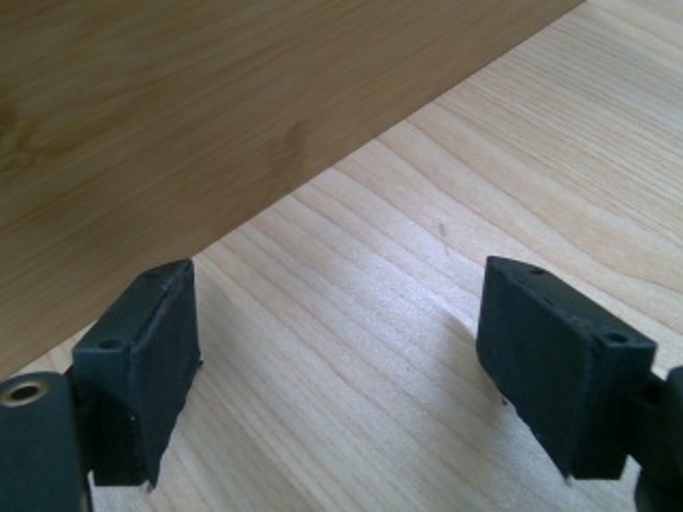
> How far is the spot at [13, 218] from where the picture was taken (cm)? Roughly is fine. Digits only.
7
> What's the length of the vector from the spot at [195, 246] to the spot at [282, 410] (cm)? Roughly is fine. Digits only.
5
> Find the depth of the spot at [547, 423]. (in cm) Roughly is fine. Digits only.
7
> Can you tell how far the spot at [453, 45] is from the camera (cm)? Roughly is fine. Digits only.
14
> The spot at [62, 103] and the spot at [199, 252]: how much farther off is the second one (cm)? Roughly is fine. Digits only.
5
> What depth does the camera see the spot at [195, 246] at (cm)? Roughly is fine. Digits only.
11
